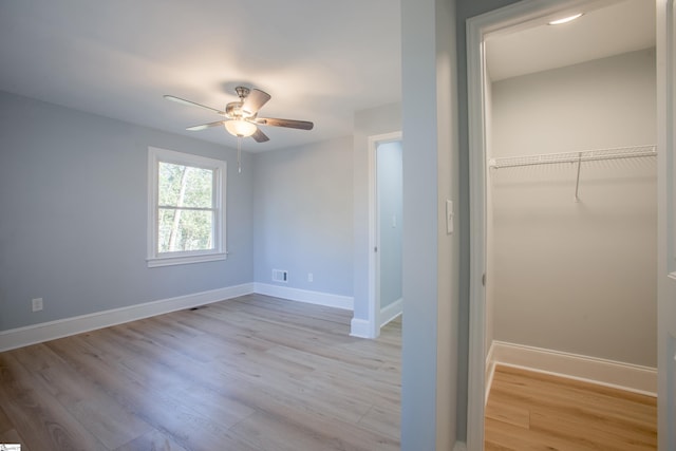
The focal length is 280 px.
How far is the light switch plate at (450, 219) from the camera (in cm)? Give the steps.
Opposite edges: (450, 199), (449, 234)
Real span ≈ 14.5 cm
Apparent span = sqrt((450 - 449)^2 + (234 - 199)^2) = 35 px
Distance = focal length * real span / apparent span = 280 * 14.5 / 35 = 116.0 cm
